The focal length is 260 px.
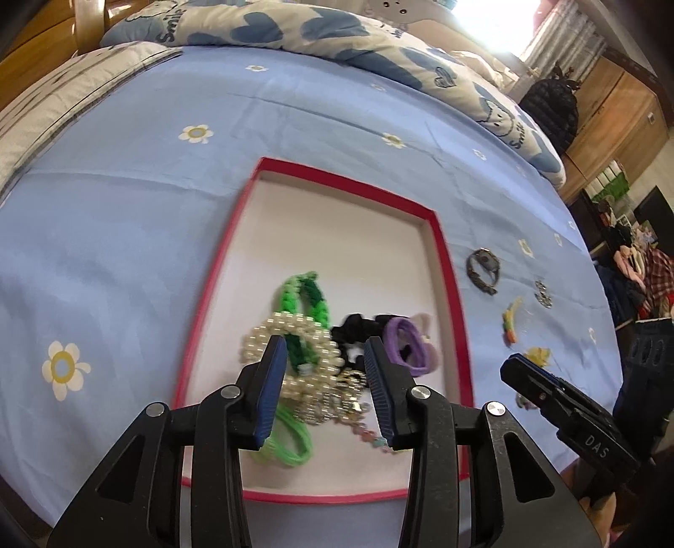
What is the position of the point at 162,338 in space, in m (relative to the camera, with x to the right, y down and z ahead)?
(-0.112, 0.042, 0.152)

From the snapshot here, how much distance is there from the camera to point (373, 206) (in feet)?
0.940

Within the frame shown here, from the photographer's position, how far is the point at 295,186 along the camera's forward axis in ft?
0.877

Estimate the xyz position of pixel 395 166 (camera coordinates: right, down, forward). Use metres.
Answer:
(0.105, -0.166, 0.355)

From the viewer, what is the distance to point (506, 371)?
13.3 centimetres

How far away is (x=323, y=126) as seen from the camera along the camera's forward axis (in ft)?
1.161

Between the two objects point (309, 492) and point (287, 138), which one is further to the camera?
point (287, 138)

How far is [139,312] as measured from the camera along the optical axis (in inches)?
6.04

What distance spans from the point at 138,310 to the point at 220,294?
0.066 meters

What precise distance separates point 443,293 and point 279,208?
18.5cm

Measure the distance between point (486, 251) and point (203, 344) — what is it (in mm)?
349

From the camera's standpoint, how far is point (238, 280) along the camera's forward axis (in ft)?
0.639

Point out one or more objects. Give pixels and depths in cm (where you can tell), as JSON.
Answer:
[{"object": "bed", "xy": [127, 218], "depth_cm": 18.6}, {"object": "pearl bracelet", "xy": [290, 337]}, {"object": "red-rimmed tray", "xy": [442, 252], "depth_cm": 26.2}]

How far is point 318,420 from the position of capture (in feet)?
0.506

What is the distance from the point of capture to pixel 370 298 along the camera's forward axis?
225 mm

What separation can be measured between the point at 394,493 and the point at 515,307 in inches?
11.68

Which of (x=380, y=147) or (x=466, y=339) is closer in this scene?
(x=466, y=339)

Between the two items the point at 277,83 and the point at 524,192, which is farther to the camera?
the point at 524,192
